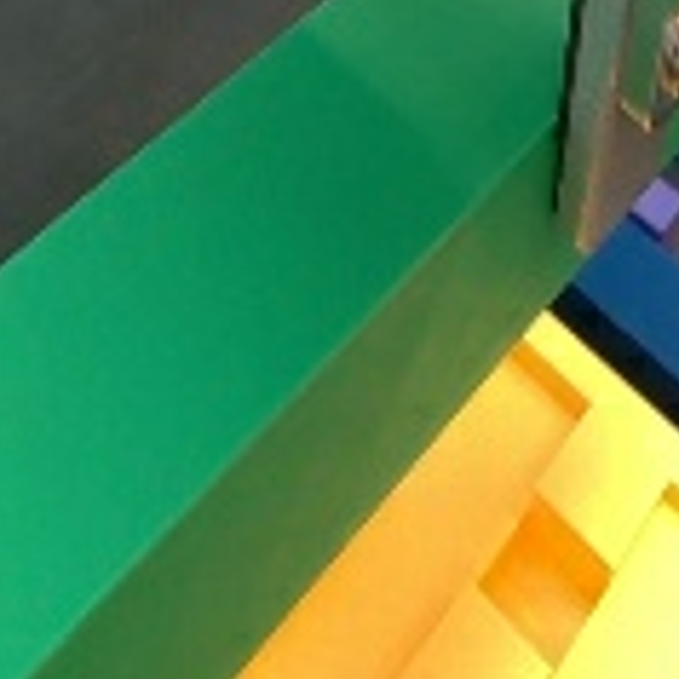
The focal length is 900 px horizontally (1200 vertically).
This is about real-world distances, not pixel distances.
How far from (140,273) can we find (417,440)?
0.05 meters

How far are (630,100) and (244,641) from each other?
8.1 centimetres

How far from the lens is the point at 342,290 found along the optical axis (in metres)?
0.12

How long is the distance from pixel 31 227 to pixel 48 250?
0.872 feet

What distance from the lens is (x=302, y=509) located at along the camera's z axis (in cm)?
13.2

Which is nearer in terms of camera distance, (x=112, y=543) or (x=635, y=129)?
(x=112, y=543)

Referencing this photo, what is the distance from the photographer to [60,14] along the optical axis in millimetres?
381

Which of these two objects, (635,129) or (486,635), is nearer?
(635,129)

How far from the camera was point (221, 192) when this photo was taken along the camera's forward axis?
13.2 centimetres

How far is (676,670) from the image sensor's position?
279 millimetres

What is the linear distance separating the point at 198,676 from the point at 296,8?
1.105ft

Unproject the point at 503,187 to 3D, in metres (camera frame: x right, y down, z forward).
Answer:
(0.025, -0.017, 0.132)

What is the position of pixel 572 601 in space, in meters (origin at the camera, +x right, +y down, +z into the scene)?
(0.080, 0.067, 0.306)

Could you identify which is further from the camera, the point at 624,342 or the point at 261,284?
the point at 624,342

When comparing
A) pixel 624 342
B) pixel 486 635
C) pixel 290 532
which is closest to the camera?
pixel 290 532

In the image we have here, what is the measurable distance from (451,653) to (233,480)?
0.590 feet

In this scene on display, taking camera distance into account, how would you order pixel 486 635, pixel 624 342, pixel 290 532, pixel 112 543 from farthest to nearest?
pixel 624 342, pixel 486 635, pixel 290 532, pixel 112 543

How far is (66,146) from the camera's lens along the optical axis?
38.4 cm

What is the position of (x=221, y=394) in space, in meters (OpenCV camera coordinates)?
(-0.015, 0.005, 0.117)

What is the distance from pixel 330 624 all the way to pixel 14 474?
0.638ft

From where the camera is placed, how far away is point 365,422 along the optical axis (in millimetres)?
134

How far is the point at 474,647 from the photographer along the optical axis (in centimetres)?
27.7

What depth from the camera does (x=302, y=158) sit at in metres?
0.13
